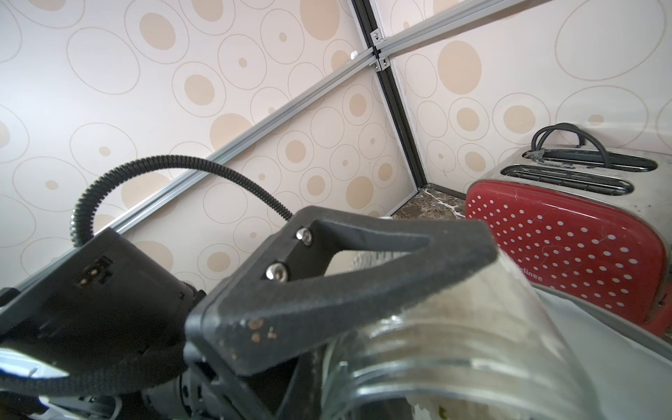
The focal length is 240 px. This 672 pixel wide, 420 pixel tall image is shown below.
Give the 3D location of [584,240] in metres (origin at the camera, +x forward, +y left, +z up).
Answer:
(0.307, -0.327, -0.038)

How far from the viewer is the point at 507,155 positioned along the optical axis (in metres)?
0.53

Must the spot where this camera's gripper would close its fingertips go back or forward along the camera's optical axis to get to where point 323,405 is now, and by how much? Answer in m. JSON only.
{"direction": "back", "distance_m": 0.024}

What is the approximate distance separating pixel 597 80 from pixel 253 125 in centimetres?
63.4

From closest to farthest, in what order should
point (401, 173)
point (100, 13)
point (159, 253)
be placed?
1. point (100, 13)
2. point (159, 253)
3. point (401, 173)

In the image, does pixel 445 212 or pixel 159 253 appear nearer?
pixel 159 253

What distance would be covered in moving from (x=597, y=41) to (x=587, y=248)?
0.869ft

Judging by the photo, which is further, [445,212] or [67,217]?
[445,212]

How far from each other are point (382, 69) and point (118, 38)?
0.58 meters

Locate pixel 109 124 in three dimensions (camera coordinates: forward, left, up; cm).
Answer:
(47.3, 45.6, 15.9)

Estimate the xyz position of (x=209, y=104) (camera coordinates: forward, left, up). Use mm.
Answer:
(534, 285, 222)

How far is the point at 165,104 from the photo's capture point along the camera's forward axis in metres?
0.50

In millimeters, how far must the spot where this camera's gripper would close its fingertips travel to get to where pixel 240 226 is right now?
608

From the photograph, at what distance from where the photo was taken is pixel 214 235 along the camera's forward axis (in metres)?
0.62

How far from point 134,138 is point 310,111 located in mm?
398

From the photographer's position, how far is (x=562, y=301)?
160 millimetres

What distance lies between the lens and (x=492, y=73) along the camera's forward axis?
45.6 centimetres

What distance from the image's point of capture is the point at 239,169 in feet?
1.97

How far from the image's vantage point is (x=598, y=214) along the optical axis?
28.8cm

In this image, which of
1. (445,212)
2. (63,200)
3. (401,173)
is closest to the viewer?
(63,200)

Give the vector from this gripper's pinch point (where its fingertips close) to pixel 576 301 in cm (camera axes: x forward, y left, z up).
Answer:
(6.1, -16.1, -0.7)

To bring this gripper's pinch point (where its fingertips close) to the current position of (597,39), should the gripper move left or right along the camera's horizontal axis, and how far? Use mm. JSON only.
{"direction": "right", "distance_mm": 358}

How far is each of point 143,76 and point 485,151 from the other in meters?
0.77

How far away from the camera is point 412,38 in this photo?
52.9cm

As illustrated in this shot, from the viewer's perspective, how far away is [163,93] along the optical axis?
0.49 m

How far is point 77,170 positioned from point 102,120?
0.11 m

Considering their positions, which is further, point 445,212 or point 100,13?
point 445,212
